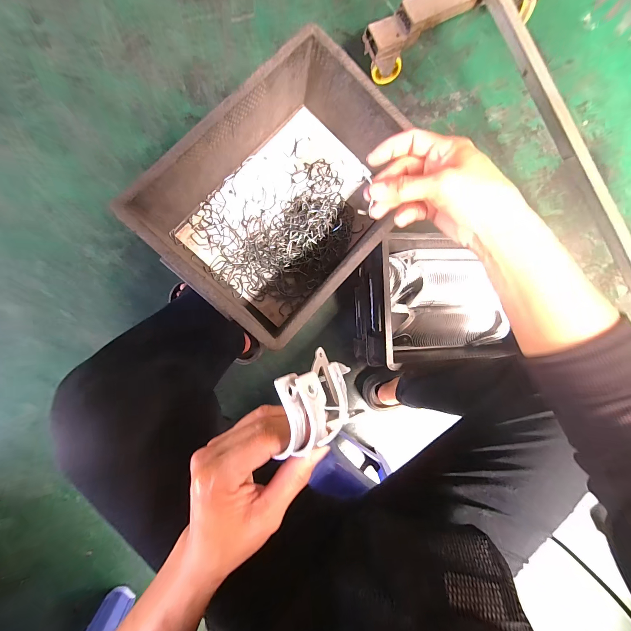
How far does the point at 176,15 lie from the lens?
686mm

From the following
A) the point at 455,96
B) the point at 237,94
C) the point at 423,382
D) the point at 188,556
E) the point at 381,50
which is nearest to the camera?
the point at 188,556

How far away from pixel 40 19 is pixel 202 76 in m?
0.362

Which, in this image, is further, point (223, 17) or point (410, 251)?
point (223, 17)

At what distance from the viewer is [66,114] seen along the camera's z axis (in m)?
0.648

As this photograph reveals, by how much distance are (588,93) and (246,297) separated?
1.318 meters

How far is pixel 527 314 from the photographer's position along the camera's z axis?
0.750 ft

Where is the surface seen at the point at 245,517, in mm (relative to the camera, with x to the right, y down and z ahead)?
(-44, 126, 177)

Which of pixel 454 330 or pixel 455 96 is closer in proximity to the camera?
pixel 454 330

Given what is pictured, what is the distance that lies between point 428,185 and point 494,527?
15.23 inches

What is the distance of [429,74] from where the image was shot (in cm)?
79.9

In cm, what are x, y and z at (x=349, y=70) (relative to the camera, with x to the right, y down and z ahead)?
(4.2, -30.9, 35.8)

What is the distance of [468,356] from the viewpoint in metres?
0.653

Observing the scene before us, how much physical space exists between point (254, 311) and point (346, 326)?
0.331 metres

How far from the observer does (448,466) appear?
37.8 cm

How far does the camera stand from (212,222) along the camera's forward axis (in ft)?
1.417

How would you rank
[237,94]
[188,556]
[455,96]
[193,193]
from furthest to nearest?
1. [455,96]
2. [193,193]
3. [237,94]
4. [188,556]

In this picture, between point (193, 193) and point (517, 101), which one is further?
point (517, 101)

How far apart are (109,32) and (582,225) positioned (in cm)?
132.5

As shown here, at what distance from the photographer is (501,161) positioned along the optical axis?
31.95 inches

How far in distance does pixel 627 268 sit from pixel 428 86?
68.4 centimetres

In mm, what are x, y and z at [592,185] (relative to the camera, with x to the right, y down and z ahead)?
(619, -290, 634)

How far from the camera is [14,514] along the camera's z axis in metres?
0.631
